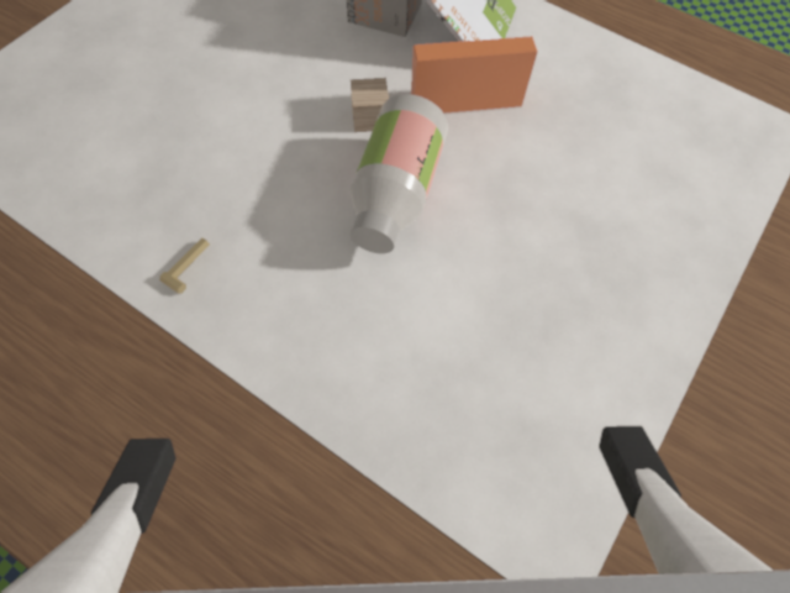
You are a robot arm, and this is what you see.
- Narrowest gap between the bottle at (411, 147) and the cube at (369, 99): 0.7 cm
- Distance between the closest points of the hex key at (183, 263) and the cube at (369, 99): 14.1 cm
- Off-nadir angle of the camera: 26°
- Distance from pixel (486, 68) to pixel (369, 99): 8.9 cm
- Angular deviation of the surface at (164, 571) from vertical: 90°
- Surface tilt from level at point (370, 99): 2°
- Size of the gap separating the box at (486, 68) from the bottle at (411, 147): 2.8 cm
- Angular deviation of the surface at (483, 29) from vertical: 46°
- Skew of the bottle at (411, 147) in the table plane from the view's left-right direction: 74°
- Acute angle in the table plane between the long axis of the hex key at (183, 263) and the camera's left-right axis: 55°
